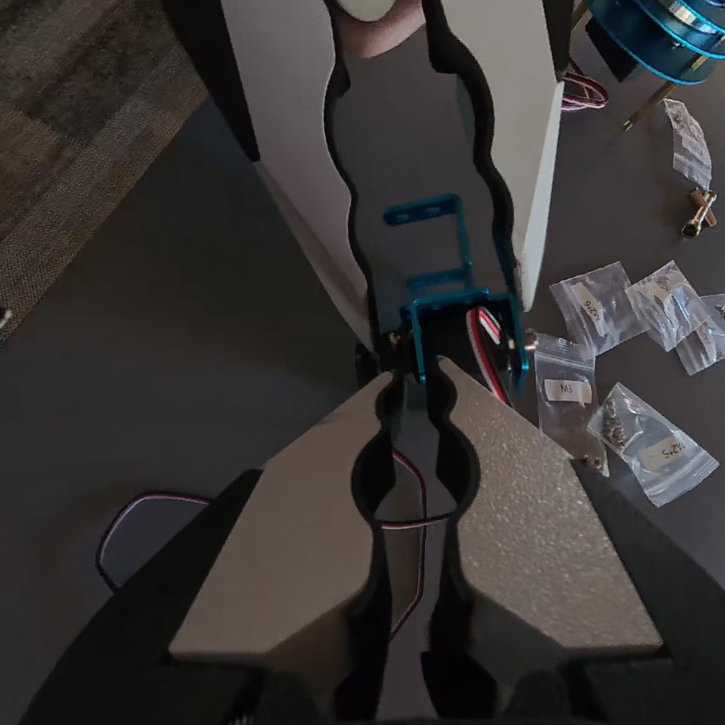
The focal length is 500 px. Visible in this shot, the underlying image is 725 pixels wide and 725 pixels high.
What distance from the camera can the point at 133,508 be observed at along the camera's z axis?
0.509 feet

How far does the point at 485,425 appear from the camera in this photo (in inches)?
4.06

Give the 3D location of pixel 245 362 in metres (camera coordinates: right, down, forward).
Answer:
(-0.039, 0.002, 0.183)

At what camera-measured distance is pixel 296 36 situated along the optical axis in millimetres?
133

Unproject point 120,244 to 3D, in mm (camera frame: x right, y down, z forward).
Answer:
(-79, -37, 184)

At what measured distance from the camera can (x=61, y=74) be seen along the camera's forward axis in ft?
4.632

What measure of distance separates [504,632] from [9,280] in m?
1.368

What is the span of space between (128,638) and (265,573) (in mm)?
19

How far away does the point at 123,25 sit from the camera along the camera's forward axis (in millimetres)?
1522

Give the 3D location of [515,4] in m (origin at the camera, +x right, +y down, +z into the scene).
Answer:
(0.039, -0.087, 0.130)

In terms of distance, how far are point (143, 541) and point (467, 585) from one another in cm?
11.7

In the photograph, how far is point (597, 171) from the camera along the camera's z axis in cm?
29.1

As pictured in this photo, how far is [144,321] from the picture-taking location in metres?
0.177

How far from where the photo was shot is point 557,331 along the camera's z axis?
0.779 ft

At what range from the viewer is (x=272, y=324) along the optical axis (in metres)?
0.191
